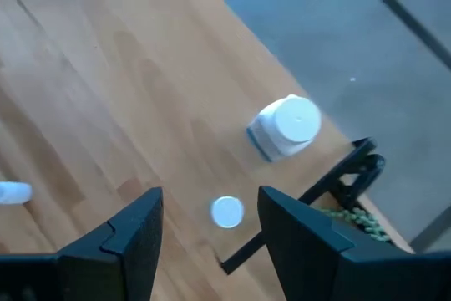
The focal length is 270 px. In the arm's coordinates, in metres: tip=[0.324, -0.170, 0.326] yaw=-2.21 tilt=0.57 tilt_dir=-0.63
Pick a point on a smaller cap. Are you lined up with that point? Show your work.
Smaller cap: pixel (227, 211)
Where the gripper would land: (199, 203)
Offset right in the picture ≈ 0.022 m
Offset up in the picture ≈ -0.007 m
Picture right, in the arm's axes = (cos(yaw), sin(yaw)) = (cos(-2.21), sin(-2.21)) = (-0.597, -0.803)
Picture up, in the arm's axes = (-sin(yaw), cos(yaw)) = (0.803, -0.597)
Move = offset right × picture right + offset up × picture up = 0.022 × (-0.597, -0.803) + (-0.007) × (0.803, -0.597) = (-0.019, -0.013) m
New position = tip + move = (0.324, -0.170) + (-0.019, -0.013) = (0.305, -0.183) m
Distance to move = √((-0.019)² + (-0.013)²) = 0.023 m
Lined up (within 0.02 m)? 0.023 ≥ 0.02, so no
